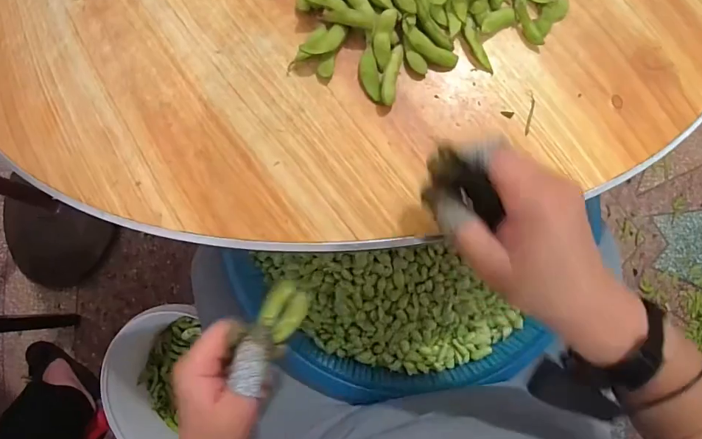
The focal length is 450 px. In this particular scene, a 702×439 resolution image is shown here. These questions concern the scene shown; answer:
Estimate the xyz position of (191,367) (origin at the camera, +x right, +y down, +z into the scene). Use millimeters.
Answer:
(-110, 100, 285)

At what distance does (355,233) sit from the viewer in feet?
0.997

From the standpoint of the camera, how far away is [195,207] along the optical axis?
307mm

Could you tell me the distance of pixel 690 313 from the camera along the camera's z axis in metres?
1.025

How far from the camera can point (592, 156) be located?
31.0cm

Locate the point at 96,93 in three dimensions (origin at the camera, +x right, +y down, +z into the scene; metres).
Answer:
(-0.212, -0.102, 0.320)

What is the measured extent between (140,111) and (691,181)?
1419 millimetres

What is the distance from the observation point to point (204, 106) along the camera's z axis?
31.7 centimetres

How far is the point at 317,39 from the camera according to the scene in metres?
0.313

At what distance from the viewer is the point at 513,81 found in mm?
319

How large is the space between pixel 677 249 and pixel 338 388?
1.144 meters

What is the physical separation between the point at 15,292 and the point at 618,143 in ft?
4.771

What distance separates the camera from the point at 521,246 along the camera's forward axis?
0.721 feet

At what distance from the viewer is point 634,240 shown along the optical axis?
3.492ft

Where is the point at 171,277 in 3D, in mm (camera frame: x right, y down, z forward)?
(-459, 145, 1083)
